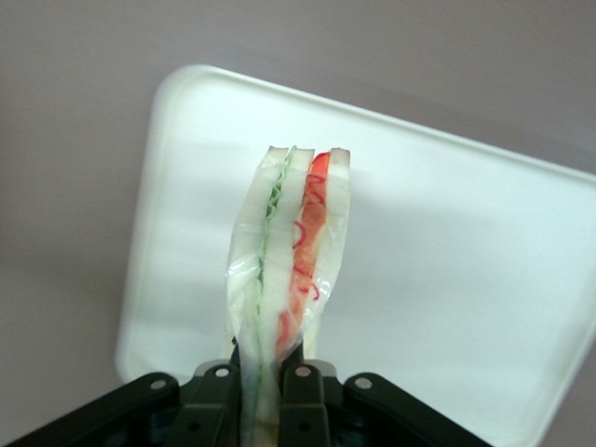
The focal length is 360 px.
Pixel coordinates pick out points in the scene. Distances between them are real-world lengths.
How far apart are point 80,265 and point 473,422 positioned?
36.9 cm

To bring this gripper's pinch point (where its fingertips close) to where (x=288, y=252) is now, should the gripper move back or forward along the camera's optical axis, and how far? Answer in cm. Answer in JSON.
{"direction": "back", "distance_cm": 2.1}

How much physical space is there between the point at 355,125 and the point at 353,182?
0.042 m

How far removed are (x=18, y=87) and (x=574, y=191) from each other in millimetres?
417

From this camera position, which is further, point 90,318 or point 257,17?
point 90,318

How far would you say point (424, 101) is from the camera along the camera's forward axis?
0.261m

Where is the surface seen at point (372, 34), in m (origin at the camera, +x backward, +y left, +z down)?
(-0.249, -0.050, -0.134)

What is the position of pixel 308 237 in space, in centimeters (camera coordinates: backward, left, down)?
(-14.4, -0.3, 0.3)

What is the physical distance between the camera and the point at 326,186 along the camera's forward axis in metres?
0.152

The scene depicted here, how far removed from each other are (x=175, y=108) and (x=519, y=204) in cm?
26.9

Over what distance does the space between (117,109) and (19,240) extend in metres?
0.130

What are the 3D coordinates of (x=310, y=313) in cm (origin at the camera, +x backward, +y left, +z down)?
(-13.7, -0.4, 3.2)

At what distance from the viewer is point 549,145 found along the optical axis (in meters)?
0.271

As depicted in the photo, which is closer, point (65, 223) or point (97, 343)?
point (65, 223)

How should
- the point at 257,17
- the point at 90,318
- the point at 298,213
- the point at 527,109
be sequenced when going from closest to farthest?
the point at 298,213 < the point at 257,17 < the point at 527,109 < the point at 90,318

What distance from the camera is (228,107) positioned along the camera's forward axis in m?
0.256

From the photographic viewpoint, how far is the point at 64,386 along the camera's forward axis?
1.015 feet

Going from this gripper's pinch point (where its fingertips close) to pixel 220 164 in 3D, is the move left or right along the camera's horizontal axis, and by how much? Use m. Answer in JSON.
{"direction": "left", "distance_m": 0.047}

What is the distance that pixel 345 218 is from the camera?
0.147m

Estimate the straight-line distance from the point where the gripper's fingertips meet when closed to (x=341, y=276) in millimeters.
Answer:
136

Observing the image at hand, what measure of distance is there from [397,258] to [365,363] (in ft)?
0.323

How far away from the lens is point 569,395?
32.8cm

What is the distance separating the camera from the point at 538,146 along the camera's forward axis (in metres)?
0.271

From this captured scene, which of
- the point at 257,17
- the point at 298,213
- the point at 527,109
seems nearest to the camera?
the point at 298,213

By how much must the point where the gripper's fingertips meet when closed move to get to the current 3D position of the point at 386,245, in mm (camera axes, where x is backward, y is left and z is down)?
(-122, -80, -39)

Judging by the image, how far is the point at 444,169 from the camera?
272 mm
